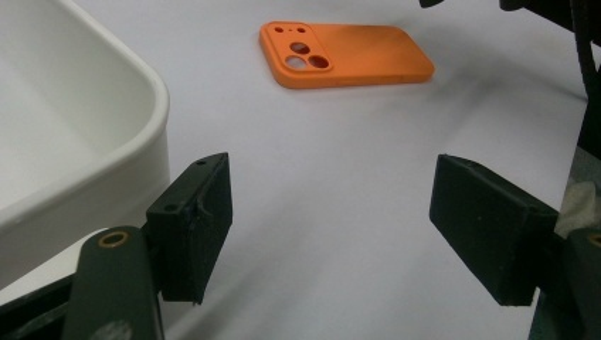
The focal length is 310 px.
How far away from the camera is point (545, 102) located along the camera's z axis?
306mm

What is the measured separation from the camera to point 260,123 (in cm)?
20.7

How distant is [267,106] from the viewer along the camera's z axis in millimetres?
219

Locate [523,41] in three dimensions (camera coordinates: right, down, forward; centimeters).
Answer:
(28.0, -15.9, 37.8)

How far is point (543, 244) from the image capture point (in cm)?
7.3

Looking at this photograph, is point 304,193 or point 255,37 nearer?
point 304,193

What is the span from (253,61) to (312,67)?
0.161ft

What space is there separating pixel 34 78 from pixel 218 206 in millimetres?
168

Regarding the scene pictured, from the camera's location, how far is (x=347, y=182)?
195 mm

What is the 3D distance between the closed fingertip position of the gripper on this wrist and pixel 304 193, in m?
0.07

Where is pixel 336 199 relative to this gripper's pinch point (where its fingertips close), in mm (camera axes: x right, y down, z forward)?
(12, 11, 72)

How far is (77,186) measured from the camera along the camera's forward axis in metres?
0.06

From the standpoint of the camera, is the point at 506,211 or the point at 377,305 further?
the point at 377,305

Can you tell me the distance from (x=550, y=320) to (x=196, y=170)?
0.304ft

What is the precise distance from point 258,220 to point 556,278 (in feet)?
0.41

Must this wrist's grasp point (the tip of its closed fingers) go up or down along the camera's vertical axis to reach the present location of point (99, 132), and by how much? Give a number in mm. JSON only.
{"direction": "up", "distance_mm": 24}

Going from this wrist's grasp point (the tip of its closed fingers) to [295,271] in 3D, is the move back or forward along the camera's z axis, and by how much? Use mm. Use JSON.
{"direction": "forward", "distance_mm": 40}

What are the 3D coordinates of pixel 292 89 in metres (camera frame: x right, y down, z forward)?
(-0.005, -0.061, 0.236)

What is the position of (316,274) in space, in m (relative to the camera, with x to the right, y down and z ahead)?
(0.009, 0.053, 0.154)

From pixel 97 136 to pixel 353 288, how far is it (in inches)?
5.97

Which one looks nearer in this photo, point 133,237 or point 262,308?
point 133,237

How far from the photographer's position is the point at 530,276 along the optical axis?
76mm

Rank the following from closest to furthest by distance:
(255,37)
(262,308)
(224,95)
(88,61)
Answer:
1. (88,61)
2. (262,308)
3. (224,95)
4. (255,37)

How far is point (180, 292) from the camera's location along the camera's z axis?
71 millimetres

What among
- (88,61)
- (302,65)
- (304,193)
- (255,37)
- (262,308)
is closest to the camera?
(88,61)

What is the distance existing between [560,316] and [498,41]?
396 mm

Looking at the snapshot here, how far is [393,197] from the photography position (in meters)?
0.20
